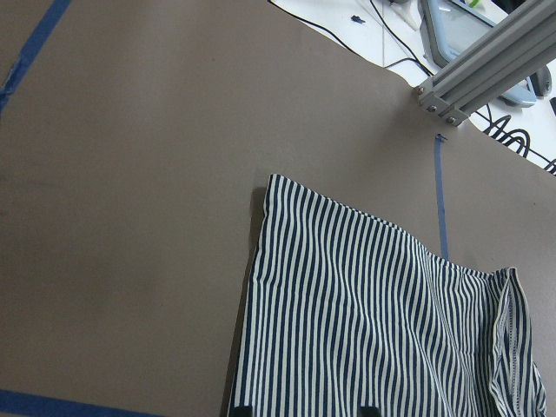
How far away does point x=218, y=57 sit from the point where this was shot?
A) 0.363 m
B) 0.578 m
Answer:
A
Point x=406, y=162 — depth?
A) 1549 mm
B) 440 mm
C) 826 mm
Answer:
B
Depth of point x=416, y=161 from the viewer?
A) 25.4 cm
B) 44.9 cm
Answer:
B
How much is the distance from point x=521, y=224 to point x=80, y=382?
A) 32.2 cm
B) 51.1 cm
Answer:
B
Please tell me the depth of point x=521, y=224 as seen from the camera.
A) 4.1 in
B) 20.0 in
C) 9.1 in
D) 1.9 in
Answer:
B
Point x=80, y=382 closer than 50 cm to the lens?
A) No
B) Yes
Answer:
B
